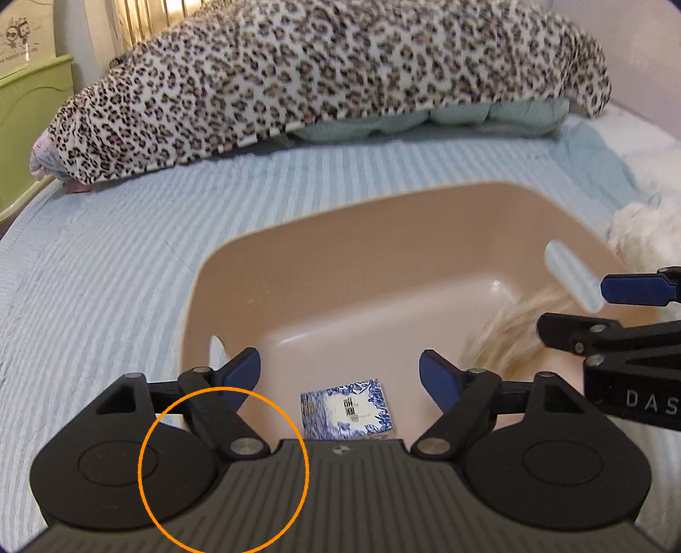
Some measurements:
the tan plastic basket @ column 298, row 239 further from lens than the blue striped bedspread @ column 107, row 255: no
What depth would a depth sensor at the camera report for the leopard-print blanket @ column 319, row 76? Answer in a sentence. The distance between the lens and the leopard-print blanket @ column 319, row 76 is 49.9 cm.
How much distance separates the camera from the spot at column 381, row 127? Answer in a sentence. The estimated depth of the spot at column 381, row 127 from the camera is 60.9 cm.
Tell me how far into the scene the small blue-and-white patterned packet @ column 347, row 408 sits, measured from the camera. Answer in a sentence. The distance from the camera to the small blue-and-white patterned packet @ column 347, row 408 comes out to 21.9 cm.
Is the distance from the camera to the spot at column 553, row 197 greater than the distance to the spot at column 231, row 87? no
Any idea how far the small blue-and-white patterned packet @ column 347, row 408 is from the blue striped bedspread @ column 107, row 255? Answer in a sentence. Measured in 3D, the distance from the small blue-and-white patterned packet @ column 347, row 408 to the blue striped bedspread @ column 107, row 255 is 44.1 cm.
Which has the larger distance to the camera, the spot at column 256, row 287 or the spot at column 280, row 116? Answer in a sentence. Of the pair the spot at column 256, row 287 and the spot at column 280, row 116, the one farther out is the spot at column 280, row 116.
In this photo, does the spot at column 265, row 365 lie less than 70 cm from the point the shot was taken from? yes
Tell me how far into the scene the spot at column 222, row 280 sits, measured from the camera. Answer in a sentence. From where the picture was taken, the spot at column 222, row 280 is about 22.7 cm away.
